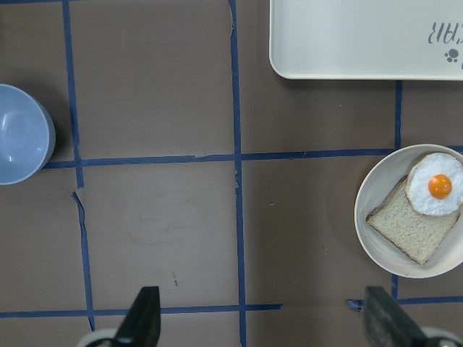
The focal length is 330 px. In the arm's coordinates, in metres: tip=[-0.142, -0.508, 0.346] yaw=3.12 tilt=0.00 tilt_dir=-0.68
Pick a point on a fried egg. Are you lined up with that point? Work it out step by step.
Fried egg: at (435, 180)
Going straight down, the gripper lands at: (242, 188)
Offset right in the image ≈ 0.277 m
Offset up in the image ≈ 0.013 m
Image right, in the arm's axes = (cos(yaw), sin(yaw)) = (cos(3.12), sin(3.12)) = (-1.000, 0.022)
Image up, in the arm's axes = (-sin(yaw), cos(yaw)) = (-0.022, -1.000)
Move = offset right * image right + offset up * image up = 0.277 * (-1.000, 0.022) + 0.013 * (-0.022, -1.000) = (-0.277, -0.007) m
Target = tip + move = (-0.142, -0.508) + (-0.277, -0.007) = (-0.419, -0.515) m
Length of the move = sqrt((-0.277)^2 + (-0.007)^2) = 0.277 m
Lined up (within 0.02 m)? 0.277 >= 0.02, so no
